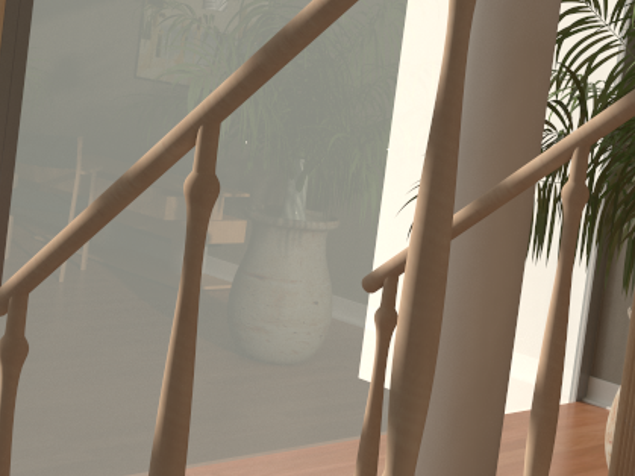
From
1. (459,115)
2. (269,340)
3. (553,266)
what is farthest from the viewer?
(553,266)

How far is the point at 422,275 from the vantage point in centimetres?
158

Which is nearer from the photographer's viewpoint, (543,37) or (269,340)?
(543,37)

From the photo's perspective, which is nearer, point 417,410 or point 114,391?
point 417,410

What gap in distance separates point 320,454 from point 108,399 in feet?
3.41

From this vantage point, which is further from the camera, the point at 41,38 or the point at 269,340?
the point at 269,340

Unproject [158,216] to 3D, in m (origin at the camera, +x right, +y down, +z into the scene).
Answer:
(-0.55, -0.08, 4.60)

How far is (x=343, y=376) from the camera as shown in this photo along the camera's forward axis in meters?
5.45

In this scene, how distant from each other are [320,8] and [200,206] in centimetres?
35

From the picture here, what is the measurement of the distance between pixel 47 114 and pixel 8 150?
183 mm

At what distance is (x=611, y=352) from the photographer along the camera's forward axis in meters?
6.66

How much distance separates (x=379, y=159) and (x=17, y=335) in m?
3.27

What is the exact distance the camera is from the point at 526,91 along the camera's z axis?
9.76ft

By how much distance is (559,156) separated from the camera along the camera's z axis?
2.55 meters

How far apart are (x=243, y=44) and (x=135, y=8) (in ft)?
1.64

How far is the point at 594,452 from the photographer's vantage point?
19.2 ft

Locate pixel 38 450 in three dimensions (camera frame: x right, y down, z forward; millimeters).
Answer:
(-913, 693, 4440)

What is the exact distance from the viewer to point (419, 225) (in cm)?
158

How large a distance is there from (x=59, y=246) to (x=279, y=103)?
9.40 feet

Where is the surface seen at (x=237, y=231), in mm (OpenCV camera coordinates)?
(-292, -26, 4878)

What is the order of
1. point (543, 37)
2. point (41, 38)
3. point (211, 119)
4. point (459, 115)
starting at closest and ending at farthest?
point (459, 115)
point (211, 119)
point (543, 37)
point (41, 38)

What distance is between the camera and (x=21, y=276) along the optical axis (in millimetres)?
2170

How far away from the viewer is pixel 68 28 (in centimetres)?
419
